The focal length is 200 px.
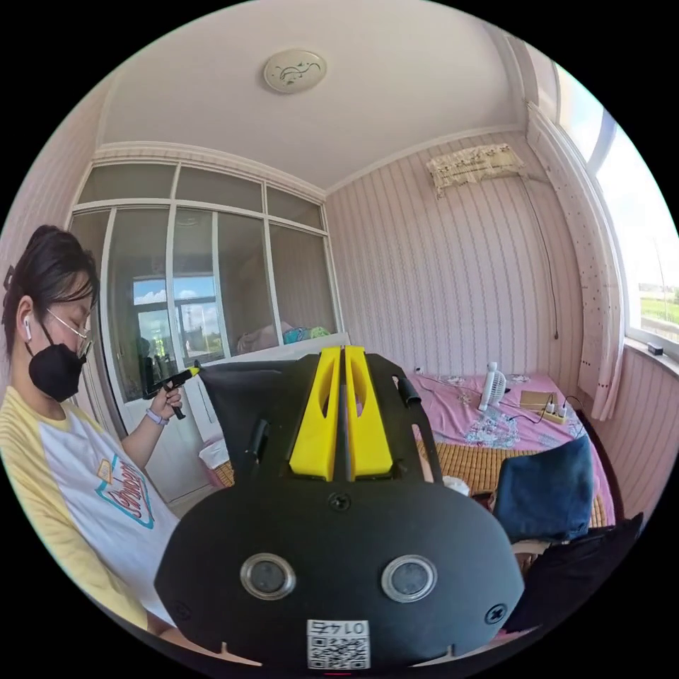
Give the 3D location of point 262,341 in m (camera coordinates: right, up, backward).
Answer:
(-0.950, 0.058, -2.314)

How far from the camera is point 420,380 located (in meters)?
2.47

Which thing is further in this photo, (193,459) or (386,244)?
(386,244)

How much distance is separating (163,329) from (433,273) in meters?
3.10

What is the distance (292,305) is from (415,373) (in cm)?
204.0

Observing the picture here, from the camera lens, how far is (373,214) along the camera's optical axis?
8.463 feet

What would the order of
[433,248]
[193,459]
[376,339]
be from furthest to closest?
[376,339], [433,248], [193,459]

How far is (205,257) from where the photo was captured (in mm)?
1646

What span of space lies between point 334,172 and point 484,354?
3.37m

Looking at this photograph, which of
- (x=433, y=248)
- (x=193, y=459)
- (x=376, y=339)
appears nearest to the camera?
(x=193, y=459)

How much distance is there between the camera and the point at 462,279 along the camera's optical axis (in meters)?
2.15

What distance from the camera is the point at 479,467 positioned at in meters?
0.89

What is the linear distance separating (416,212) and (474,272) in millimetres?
1120

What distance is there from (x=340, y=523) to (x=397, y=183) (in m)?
3.33

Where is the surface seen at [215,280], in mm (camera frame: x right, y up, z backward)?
(-1301, 684, -1771)

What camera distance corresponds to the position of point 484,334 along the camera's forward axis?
2.14m

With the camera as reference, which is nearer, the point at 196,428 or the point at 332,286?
the point at 196,428

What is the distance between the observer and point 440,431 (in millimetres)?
1367

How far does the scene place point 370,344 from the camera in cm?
318.4

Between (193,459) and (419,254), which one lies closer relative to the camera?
(193,459)

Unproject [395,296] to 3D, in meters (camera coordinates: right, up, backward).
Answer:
(0.813, 0.715, -2.756)

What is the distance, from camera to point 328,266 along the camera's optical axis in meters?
3.15

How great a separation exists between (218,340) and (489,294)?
3191 millimetres
